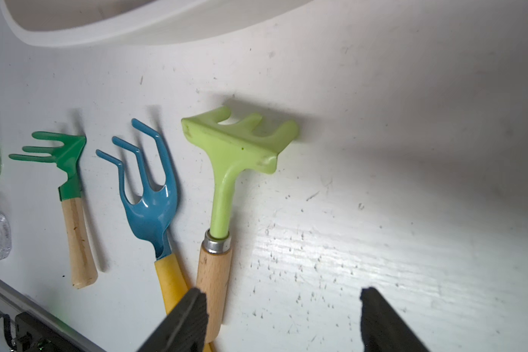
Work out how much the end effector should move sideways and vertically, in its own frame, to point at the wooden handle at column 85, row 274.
left 8.0 inches; down 5.3 inches
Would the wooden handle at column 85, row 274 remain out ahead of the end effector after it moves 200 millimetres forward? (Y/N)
N
